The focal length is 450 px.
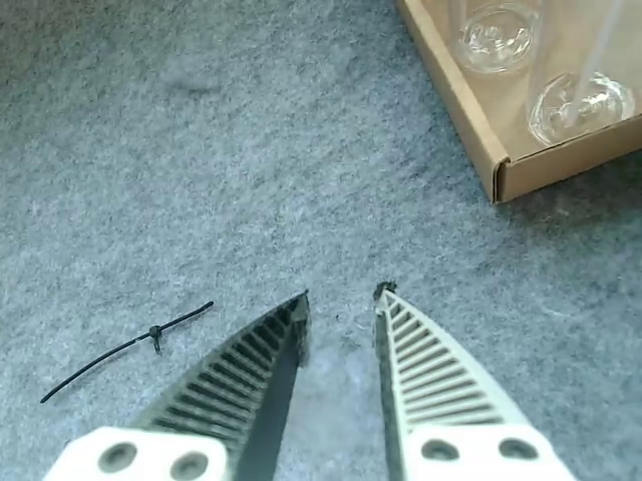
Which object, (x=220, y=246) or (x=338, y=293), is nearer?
(x=338, y=293)

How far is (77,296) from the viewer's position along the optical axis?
0.253 m

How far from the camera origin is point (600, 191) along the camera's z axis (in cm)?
17.6

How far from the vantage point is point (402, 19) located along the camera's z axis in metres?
0.226

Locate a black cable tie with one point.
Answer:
(155, 332)

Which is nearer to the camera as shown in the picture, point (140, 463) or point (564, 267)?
point (140, 463)

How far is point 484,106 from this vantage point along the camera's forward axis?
19.8 cm

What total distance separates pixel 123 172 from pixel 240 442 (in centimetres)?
22.2

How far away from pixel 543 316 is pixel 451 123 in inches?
3.56

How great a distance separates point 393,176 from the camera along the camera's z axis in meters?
0.207

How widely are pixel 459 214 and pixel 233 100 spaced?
0.139m

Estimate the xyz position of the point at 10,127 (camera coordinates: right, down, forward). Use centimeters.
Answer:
(-21.2, -7.7, 31.1)

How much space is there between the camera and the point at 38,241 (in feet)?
0.901

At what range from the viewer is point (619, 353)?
0.528ft

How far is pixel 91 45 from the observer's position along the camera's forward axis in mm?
303

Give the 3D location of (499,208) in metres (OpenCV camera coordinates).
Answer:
(0.074, -0.013, 0.187)

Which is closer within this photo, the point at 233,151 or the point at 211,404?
the point at 211,404

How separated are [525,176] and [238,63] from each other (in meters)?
0.169
